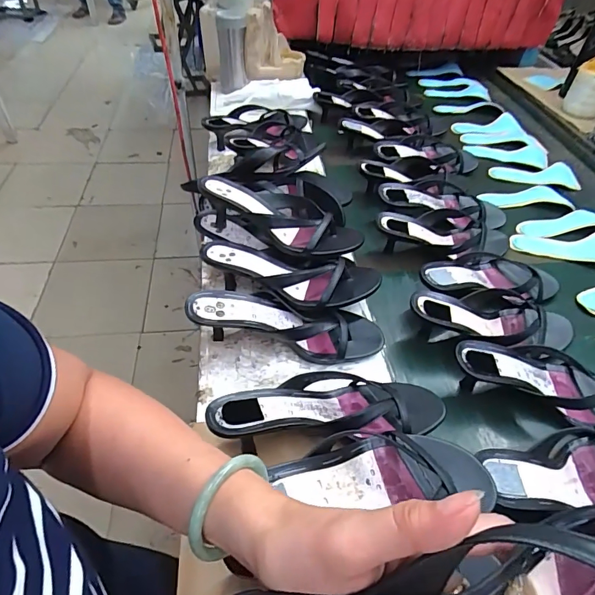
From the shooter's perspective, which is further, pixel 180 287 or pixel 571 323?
pixel 180 287

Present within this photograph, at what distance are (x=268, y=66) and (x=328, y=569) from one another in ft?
3.91

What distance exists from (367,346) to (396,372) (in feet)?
0.27

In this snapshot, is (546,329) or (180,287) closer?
(546,329)

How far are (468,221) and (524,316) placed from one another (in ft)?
0.69

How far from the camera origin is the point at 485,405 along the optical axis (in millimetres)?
537

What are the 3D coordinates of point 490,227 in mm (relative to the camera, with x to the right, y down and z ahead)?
(346, -125, 753)

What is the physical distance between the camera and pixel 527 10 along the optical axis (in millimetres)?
1223

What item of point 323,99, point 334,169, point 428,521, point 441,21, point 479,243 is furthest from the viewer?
point 441,21

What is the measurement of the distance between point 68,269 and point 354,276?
57.93 inches

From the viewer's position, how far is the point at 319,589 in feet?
0.59

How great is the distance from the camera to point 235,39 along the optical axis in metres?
1.05

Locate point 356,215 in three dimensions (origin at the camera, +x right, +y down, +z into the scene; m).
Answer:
(0.109, -0.152, 0.786)

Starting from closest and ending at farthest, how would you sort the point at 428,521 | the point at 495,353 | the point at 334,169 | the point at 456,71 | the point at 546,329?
the point at 428,521, the point at 495,353, the point at 546,329, the point at 334,169, the point at 456,71

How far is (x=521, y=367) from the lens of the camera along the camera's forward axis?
1.711 feet

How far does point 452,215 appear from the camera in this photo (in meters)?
0.73

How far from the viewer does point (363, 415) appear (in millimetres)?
397

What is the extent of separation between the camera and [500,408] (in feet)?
1.75

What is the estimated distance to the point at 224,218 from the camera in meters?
0.60

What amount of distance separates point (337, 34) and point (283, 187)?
35.71 inches

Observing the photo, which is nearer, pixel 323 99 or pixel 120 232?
pixel 323 99

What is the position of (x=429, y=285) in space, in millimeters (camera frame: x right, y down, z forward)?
(182, -17, 583)

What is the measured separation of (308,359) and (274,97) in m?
0.73
